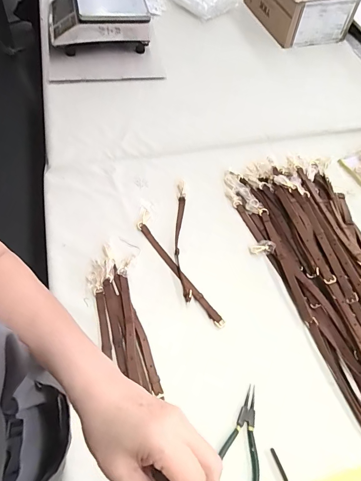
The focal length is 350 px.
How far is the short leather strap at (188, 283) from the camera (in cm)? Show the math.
Edge pixels: (138, 224), (222, 325)
True size ~ 29.1 cm
Apparent size = sqrt((222 - 138)**2 + (325 - 224)**2) = 131 px
Depth = focal length * true size / apparent size = 350 * 29.1 / 131 = 77.7 cm
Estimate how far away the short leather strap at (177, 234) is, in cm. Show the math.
Edge pixels: (178, 183), (186, 302)
True size ~ 27.8 cm
Apparent size = sqrt((186 - 178)**2 + (302 - 183)**2) = 119 px
Depth = focal length * true size / apparent size = 350 * 27.8 / 119 = 81.8 cm
